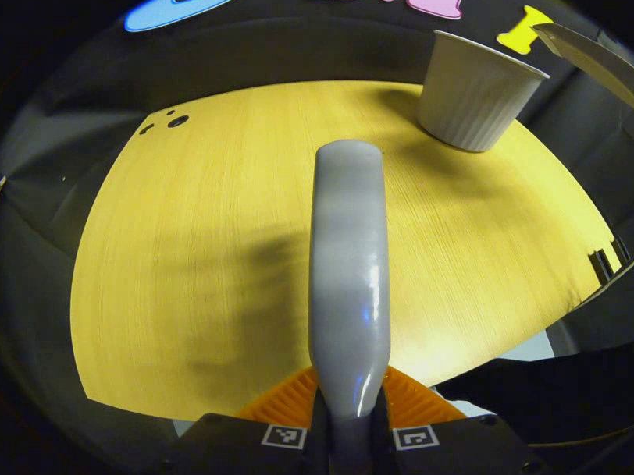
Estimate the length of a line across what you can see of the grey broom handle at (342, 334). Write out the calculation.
Physical size ≈ 3.5 cm
Edge pixels: (309, 334), (390, 334)
Size in pixels = 390 − 309 = 81 px
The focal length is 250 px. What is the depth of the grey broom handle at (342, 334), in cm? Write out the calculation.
Distance = focal length × physical size / size in pixels = 250 × 3.5 / 81 = 10.8 cm
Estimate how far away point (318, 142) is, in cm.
36.0
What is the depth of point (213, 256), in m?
0.26
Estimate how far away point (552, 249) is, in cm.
31.4
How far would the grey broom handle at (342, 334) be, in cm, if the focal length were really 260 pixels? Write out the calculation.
Distance = focal length × physical size / size in pixels = 260 × 3.5 / 81 = 11.2 cm
